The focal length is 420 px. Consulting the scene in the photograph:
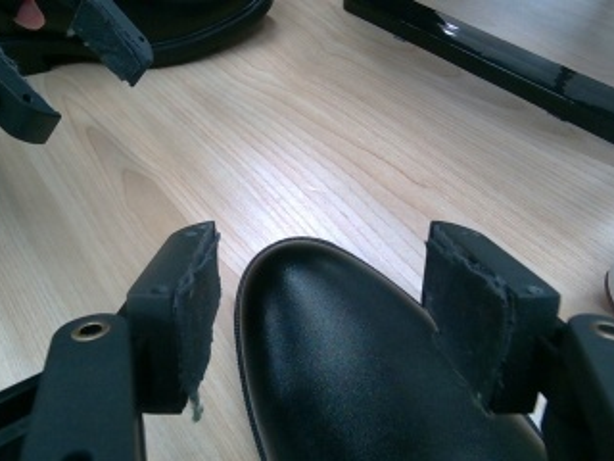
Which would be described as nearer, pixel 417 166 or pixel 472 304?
pixel 472 304

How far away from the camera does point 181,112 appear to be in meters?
0.302

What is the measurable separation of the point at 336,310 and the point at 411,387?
3.8cm

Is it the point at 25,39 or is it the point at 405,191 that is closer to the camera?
the point at 405,191

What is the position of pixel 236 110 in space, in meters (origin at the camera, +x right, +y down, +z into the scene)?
(-0.051, -0.086, 0.298)

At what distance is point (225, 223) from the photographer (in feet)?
0.809

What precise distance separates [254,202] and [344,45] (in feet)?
0.526

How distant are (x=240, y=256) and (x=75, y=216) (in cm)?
11.5

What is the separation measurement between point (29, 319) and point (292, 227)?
6.09 inches

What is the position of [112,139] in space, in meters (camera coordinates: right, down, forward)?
(-0.140, -0.066, 0.293)

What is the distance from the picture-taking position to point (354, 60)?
12.48 inches

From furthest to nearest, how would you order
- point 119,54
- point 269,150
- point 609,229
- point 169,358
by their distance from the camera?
point 269,150 > point 609,229 > point 119,54 > point 169,358

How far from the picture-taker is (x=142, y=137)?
29.1 cm

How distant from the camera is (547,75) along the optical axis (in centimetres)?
27.4

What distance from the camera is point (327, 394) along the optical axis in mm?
142

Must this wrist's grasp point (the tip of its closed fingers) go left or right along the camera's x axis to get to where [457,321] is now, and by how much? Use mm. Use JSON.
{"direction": "right", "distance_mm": 27}

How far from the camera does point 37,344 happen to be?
8.44 inches

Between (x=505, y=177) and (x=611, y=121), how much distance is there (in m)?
0.070

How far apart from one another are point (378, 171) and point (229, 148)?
0.100 meters

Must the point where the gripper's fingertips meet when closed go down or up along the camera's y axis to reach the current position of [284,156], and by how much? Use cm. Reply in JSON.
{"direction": "up", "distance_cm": 5.4}

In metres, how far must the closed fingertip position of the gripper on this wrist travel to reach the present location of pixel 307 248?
0.076

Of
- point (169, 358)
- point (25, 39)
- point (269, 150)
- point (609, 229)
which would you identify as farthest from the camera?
point (25, 39)

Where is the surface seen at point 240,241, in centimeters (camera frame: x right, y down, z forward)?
(-3.8, 0.6, 23.9)

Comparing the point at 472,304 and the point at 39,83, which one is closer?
the point at 472,304

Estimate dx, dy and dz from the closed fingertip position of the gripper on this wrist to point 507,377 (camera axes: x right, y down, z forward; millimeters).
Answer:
(31, 19, -38)

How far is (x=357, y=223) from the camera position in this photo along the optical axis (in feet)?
0.785

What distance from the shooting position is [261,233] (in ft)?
0.790
